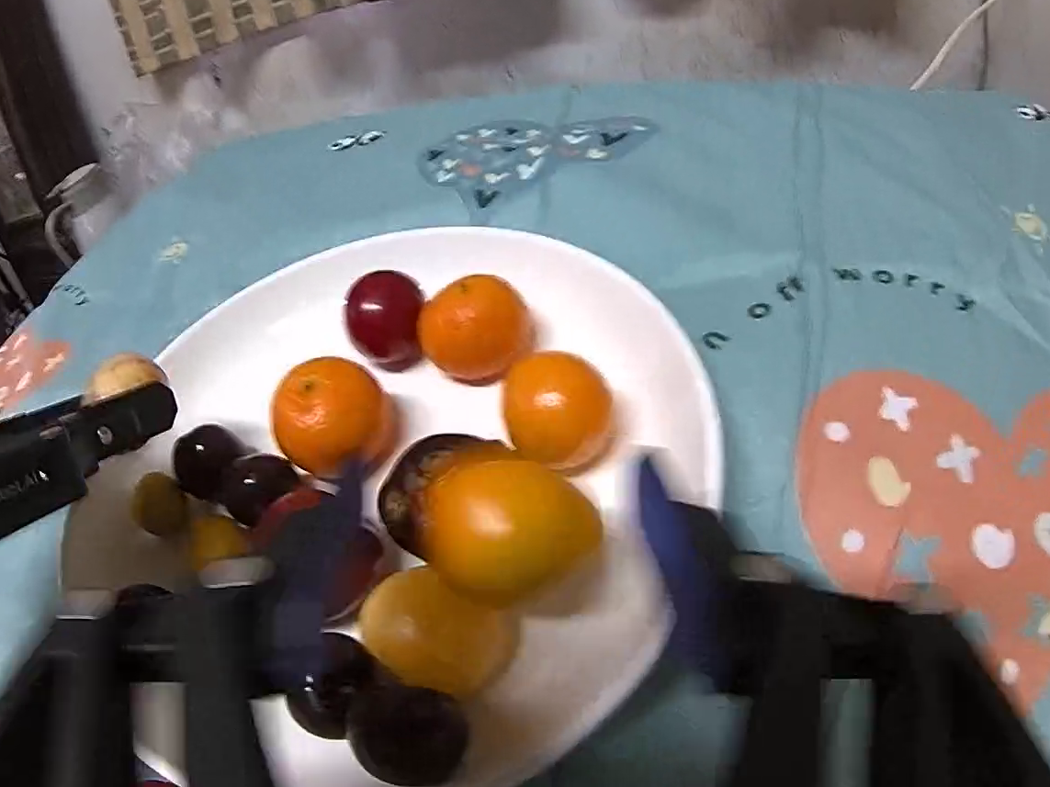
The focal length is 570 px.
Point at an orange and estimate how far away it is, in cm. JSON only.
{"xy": [555, 396], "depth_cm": 17.2}
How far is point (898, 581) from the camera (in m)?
0.123
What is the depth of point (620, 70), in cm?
86.0
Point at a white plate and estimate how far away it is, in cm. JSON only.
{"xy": [591, 640], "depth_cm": 13.2}
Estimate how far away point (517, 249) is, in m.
0.250
